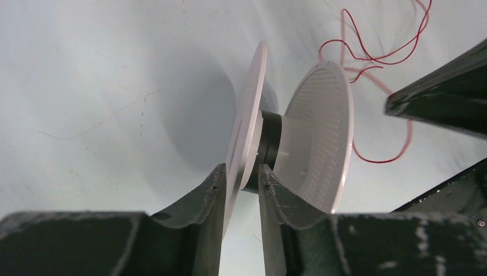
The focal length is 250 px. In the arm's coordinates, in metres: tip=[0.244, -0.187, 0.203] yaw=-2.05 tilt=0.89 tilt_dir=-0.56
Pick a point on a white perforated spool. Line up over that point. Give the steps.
White perforated spool: at (320, 106)
Going straight down, the gripper lands at: (242, 169)
Error right in the picture ~ 0.071 m
Error up in the picture ~ 0.046 m
Picture right, in the arm's axes = (cos(yaw), sin(yaw)) = (cos(-2.05), sin(-2.05)) = (-0.461, -0.887)
Picture up, in the arm's axes = (-sin(yaw), cos(yaw)) = (0.887, -0.461)
Move = error right * picture right + error up * picture up = 0.071 * (-0.461, -0.887) + 0.046 * (0.887, -0.461) = (0.008, -0.084) m
New position = tip + move = (0.244, -0.187) + (0.008, -0.084) = (0.252, -0.271) m
Length of the move = sqrt(0.008**2 + (-0.084)**2) = 0.084 m
Lined up before moving (within 0.02 m)? 0.084 >= 0.02, so no
